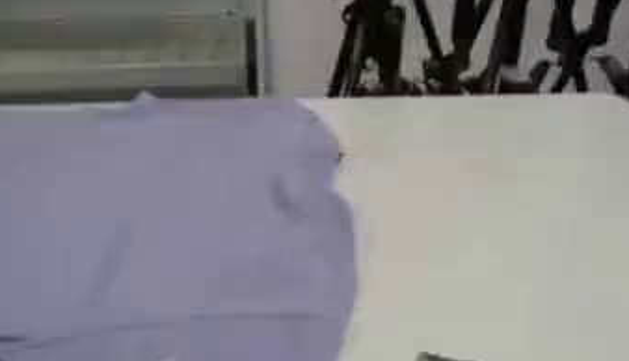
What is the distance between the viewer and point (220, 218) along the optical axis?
1.498ft

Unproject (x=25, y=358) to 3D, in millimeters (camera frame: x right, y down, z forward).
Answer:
(-156, 95, 316)

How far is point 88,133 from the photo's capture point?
0.623 m

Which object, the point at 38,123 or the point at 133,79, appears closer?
the point at 38,123

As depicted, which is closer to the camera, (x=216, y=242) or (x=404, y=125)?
(x=216, y=242)

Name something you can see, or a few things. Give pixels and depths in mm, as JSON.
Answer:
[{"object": "cloth", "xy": [58, 226], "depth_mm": 449}]

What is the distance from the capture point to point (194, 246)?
0.422 m

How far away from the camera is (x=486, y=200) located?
493 millimetres

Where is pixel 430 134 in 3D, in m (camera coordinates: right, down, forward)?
(0.113, -0.043, 0.617)

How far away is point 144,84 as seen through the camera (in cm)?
108.0

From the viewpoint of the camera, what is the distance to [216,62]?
108.6 centimetres

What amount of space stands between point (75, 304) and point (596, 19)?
4.281 feet

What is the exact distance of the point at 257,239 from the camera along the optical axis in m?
0.430

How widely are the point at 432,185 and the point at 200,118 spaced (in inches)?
10.59

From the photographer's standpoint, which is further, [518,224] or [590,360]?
[518,224]

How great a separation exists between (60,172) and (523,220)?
38.8 cm

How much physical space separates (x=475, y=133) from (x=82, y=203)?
375 mm

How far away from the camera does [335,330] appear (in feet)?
1.126
